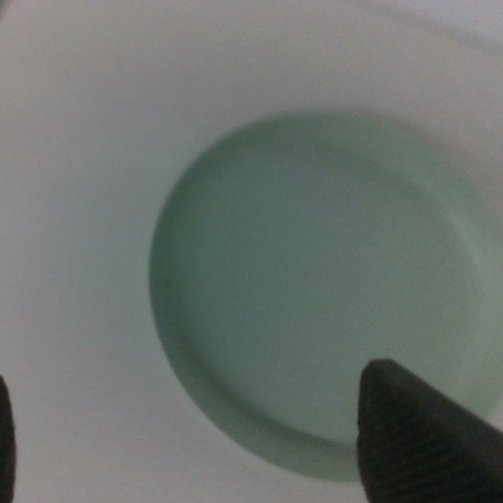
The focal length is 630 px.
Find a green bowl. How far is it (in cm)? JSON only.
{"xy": [337, 285], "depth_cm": 33.2}
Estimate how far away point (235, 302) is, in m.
0.321
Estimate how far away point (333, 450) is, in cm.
30.4
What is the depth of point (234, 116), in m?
0.357
